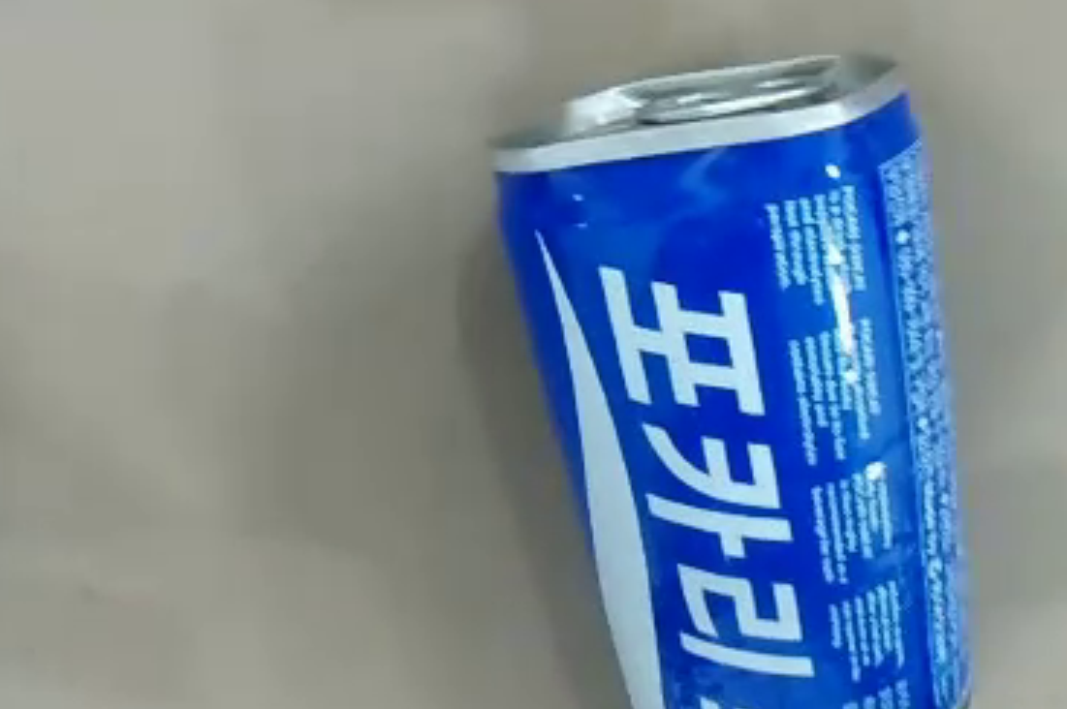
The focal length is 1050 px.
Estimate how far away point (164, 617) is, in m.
0.168
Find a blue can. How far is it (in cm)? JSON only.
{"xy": [719, 228], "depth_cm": 10.5}
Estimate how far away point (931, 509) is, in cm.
12.8
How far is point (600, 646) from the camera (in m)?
0.185
